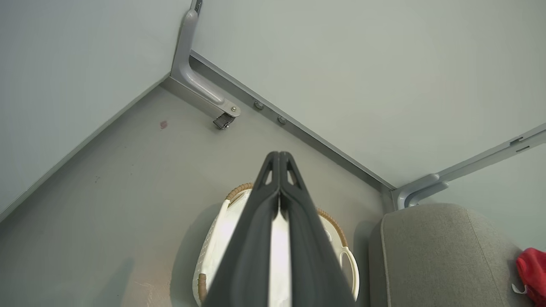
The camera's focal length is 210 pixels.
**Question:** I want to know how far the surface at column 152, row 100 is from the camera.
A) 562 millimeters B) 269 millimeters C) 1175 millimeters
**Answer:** A)

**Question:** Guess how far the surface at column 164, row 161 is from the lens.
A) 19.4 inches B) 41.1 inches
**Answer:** A)

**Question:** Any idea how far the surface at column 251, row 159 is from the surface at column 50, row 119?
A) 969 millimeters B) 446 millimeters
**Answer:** B)

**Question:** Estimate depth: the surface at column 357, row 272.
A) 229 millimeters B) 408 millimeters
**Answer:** B)

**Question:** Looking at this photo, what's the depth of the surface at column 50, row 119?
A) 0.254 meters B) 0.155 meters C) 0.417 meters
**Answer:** A)

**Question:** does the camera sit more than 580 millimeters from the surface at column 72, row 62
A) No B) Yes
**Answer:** A)

